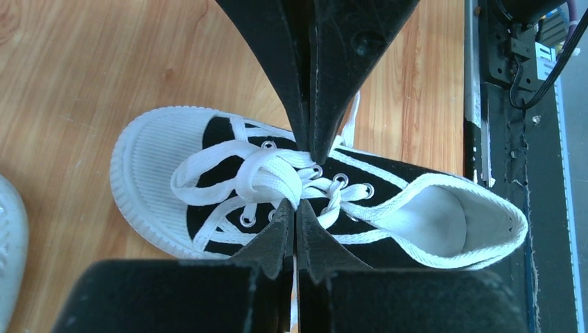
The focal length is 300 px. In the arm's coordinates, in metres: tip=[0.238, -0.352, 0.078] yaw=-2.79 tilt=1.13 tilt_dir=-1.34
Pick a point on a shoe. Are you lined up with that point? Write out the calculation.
Shoe: at (206, 166)
Spot straight below the gripper: (272, 213)
Error right in the image ≈ -0.044 m
Error up in the image ≈ 0.018 m
Image right, in the arm's axes = (cos(yaw), sin(yaw)) = (cos(-2.79), sin(-2.79)) = (-0.939, -0.344)
Image up, in the arm's axes = (-sin(yaw), cos(yaw)) = (0.344, -0.939)
Move = error right * image right + error up * image up = -0.044 * (-0.939, -0.344) + 0.018 * (0.344, -0.939) = (0.048, -0.002) m
Goal = tip + move = (0.238, -0.352) + (0.048, -0.002) = (0.286, -0.354) m
Distance to move = sqrt(0.048^2 + (-0.002)^2) = 0.048 m
Lined up (within 0.02 m)? 0.048 >= 0.02, so no
